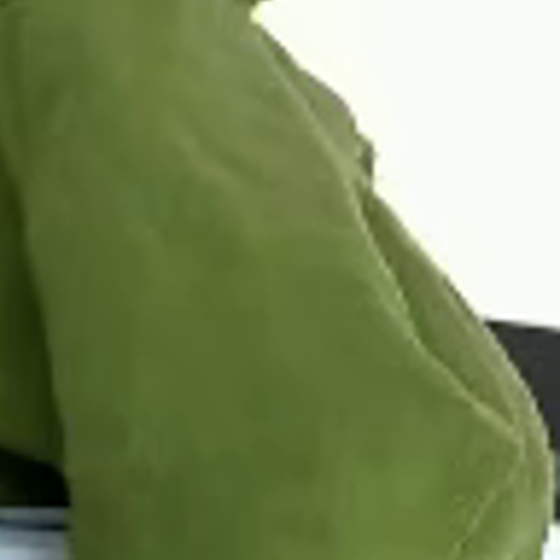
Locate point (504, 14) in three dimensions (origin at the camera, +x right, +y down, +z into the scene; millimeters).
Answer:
(65, -77, 426)

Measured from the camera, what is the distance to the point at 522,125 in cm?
43.4

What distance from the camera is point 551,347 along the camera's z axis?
446 mm

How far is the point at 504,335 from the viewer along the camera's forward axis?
44.4 cm

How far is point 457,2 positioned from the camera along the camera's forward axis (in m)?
0.424

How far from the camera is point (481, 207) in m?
0.436

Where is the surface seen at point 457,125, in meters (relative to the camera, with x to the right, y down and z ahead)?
(0.053, -0.046, 0.431)

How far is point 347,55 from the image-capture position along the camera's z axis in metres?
0.423

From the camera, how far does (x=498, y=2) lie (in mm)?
425

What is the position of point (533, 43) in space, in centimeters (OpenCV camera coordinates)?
(7.4, -6.8, 42.9)

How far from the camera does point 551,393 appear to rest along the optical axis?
0.449 meters

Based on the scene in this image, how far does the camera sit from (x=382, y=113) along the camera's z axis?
1.405ft

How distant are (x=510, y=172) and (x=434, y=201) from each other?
0.079 ft
